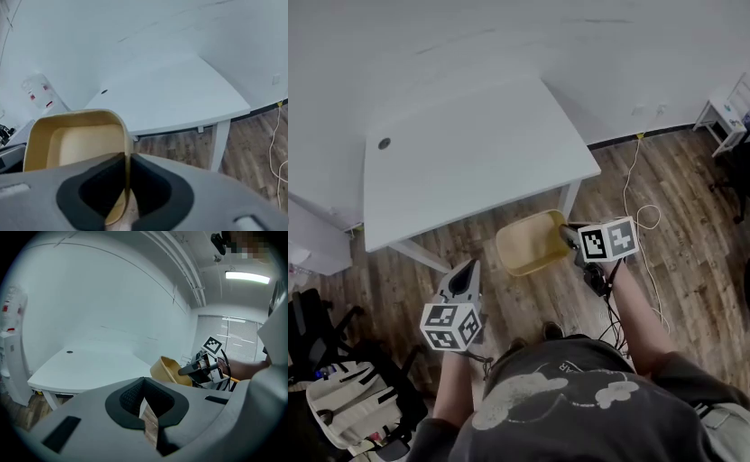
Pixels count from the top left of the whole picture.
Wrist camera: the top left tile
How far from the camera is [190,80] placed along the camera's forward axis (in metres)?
0.526

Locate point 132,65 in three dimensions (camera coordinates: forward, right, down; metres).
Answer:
(0.835, -0.090, -0.410)

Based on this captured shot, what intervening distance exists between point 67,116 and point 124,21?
0.830 meters

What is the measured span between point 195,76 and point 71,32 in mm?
1049

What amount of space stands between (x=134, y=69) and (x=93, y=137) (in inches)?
32.53

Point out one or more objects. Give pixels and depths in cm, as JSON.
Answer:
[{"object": "container", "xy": [75, 142], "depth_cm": 14.4}]

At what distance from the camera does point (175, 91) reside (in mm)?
514

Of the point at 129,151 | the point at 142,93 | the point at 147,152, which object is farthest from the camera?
the point at 147,152

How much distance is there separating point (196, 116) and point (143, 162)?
0.324m

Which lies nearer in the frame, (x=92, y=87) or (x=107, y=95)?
(x=107, y=95)

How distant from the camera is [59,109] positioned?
1.206m

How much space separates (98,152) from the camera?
14.0cm

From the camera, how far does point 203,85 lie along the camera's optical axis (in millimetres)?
457

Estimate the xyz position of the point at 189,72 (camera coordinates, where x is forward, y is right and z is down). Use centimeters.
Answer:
(58.4, 26.8, -23.5)

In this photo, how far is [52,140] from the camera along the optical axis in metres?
0.143

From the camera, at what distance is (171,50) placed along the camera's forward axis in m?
0.727

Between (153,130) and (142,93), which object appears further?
(142,93)

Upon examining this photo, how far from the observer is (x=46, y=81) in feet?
3.452
